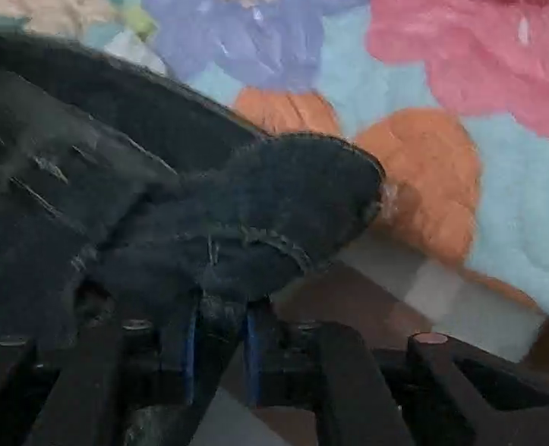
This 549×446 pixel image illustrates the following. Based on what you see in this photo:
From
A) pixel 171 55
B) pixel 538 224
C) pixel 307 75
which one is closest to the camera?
pixel 538 224

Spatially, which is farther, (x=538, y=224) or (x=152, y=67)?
(x=152, y=67)

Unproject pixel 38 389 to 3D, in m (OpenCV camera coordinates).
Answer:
(-0.037, 0.027, 0.082)

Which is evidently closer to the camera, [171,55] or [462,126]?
[462,126]

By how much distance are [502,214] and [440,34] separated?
0.072 meters

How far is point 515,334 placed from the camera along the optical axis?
18.5 cm

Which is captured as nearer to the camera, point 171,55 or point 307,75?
point 307,75

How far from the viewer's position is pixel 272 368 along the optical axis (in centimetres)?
9.7

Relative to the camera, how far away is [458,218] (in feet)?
0.608

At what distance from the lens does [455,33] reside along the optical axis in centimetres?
19.5

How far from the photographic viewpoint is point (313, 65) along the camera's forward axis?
22.6 cm

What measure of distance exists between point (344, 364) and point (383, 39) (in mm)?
160

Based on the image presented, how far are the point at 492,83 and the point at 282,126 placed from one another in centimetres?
8.5

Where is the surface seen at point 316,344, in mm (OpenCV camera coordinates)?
(7, 21, 97)

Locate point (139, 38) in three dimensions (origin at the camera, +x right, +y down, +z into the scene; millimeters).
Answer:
(-75, -103, 299)

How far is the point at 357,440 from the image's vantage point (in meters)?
0.065

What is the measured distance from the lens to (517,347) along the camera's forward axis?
0.601 ft

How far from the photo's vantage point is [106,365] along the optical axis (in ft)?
0.266

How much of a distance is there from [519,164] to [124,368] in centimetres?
14.2

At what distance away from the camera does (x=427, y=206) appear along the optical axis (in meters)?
0.191

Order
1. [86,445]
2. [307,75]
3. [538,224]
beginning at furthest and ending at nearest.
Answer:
[307,75], [538,224], [86,445]

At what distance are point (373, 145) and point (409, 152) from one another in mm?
14

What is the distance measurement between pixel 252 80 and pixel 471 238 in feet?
0.377
